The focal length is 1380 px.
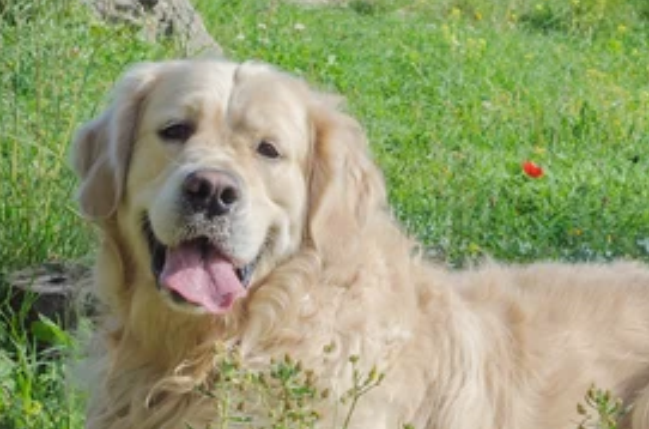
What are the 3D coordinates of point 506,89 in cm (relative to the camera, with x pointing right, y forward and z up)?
(112, 845, 77)

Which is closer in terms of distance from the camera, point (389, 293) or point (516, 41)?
point (389, 293)

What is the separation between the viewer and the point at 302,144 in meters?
3.78

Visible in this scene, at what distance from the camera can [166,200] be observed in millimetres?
3479

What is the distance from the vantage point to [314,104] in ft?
12.6

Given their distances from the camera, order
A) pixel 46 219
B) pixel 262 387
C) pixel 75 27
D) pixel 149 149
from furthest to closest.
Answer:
pixel 75 27 → pixel 46 219 → pixel 149 149 → pixel 262 387

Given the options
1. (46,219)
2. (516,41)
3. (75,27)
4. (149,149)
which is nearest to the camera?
(149,149)

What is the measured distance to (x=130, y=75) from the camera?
3851 mm

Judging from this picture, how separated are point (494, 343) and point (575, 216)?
232 centimetres

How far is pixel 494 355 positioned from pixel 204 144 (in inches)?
39.7

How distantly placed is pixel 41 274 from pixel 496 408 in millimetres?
1846

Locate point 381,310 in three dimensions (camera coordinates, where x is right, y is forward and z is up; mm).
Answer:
(154, 3702, -257)

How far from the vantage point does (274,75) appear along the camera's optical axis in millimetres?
3841

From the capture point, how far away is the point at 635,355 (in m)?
4.00

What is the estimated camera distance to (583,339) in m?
4.03

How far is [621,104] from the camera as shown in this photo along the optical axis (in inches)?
312

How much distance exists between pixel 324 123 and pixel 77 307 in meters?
1.25

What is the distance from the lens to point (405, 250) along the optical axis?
388cm

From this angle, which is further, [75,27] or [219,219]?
[75,27]

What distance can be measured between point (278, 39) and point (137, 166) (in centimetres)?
541

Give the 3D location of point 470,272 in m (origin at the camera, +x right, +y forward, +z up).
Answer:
(0.45, 4.27, -0.18)

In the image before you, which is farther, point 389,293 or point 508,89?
point 508,89

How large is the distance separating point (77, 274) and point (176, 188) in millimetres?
1491
